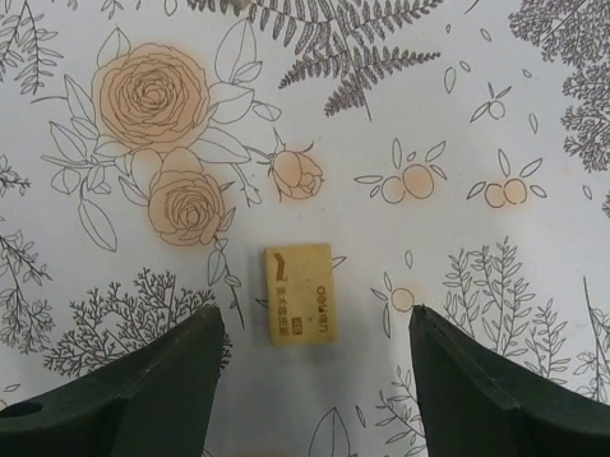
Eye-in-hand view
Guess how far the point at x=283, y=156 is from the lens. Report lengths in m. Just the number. 0.180
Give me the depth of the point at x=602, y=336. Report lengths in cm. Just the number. 17.7
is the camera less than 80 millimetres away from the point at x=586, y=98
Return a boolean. false
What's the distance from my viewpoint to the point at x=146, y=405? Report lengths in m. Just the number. 0.085
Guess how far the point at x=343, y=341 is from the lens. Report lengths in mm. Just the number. 171
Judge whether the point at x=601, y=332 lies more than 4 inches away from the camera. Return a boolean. true
